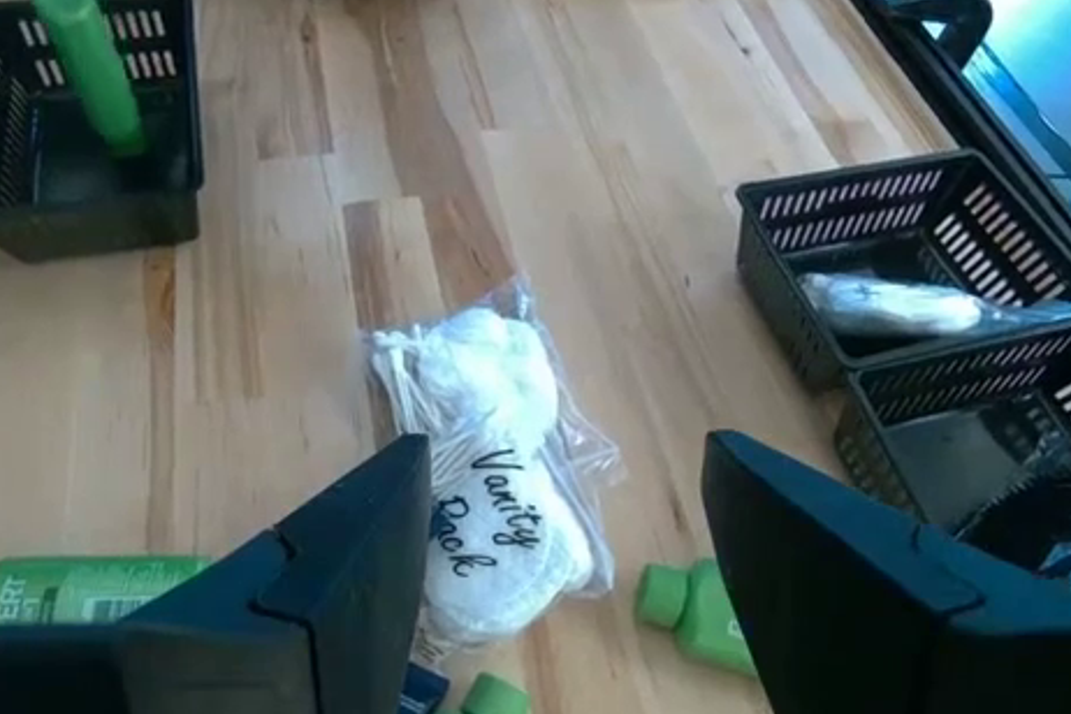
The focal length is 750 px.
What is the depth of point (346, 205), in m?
0.416
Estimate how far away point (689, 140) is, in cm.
47.3
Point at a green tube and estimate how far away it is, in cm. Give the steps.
Pixel: (63, 1)
Opposite edges: (65, 75), (118, 51)
Span in pixels = √((118 - 65)² + (75 - 51)²) = 58 px
Actual span ≈ 2.7 cm
Depth = focal length × actual span / span in pixels = 750 × 2.7 / 58 = 34.9 cm
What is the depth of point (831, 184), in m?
0.394
